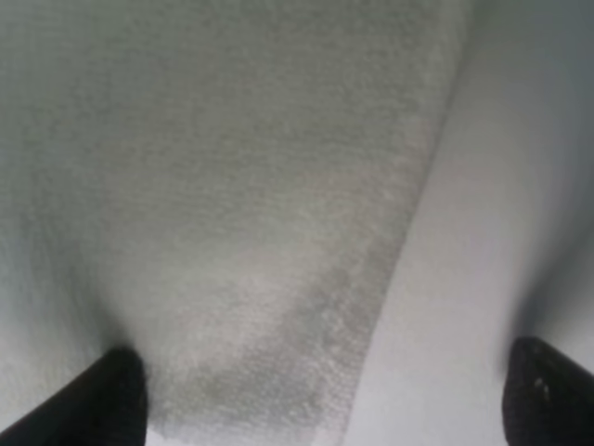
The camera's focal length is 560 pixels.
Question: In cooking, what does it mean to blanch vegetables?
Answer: It means briefly boiling them and then cooling them quickly in ice water.

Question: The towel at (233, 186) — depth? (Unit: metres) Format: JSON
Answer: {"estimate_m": 0.103}

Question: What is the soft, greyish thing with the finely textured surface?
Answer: It looks like a piece of cloth, perhaps a towel.

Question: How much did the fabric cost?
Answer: Can't tell from the photo.

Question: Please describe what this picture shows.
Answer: A close-up of a greyish cloth with a textured edge lying on a plain pale surface, with two dark gripper fingers at the bottom corners.

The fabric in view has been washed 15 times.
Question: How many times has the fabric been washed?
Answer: It has been washed 15 times.

